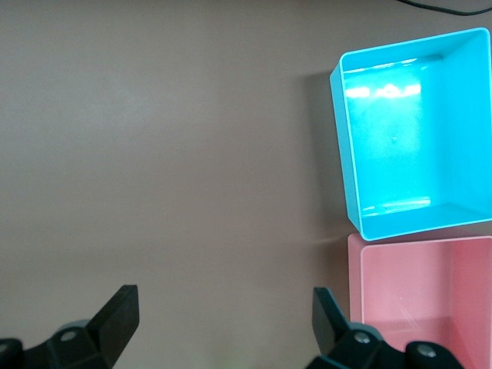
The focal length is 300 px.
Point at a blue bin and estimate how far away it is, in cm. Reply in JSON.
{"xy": [412, 99], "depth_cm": 57.6}
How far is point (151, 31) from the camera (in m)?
0.564
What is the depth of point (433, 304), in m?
0.632
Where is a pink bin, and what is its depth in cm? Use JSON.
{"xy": [420, 290], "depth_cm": 62.9}
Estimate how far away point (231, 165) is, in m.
0.599
